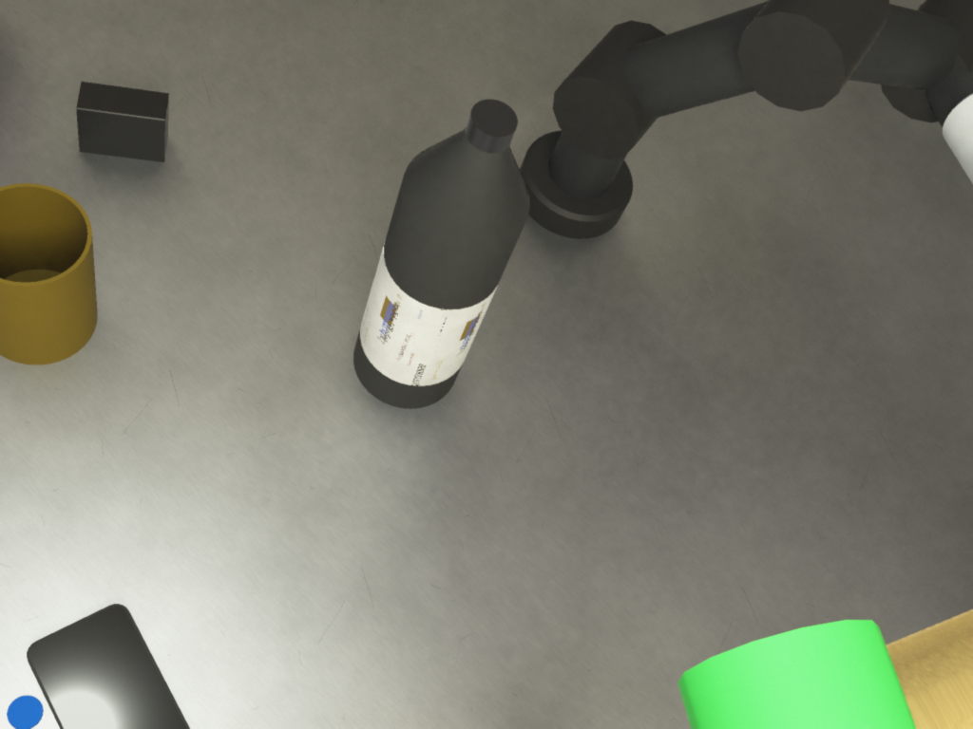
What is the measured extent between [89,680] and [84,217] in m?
0.325

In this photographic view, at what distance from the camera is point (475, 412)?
3.344 feet

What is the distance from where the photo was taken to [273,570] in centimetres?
91.4

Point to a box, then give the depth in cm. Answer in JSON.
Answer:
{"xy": [123, 121], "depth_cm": 102.0}

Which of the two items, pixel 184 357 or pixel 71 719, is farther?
pixel 184 357

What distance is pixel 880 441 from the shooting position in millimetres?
1101

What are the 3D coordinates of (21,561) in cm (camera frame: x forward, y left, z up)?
(87.4, 32.9, -13.9)

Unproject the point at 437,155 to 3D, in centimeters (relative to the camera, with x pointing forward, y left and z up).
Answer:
(79.9, 3.2, 13.5)

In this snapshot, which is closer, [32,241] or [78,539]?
[78,539]

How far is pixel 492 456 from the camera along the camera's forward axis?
100.3 centimetres

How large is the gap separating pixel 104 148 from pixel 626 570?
1.840 feet

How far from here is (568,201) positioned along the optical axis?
1.107 metres

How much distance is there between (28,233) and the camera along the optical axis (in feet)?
3.088

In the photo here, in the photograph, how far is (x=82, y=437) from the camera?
3.050 ft

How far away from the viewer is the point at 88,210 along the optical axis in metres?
1.027

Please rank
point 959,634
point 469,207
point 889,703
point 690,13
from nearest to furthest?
1. point 889,703
2. point 959,634
3. point 469,207
4. point 690,13

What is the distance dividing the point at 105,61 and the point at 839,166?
28.34 inches

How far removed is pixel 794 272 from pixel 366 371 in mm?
441
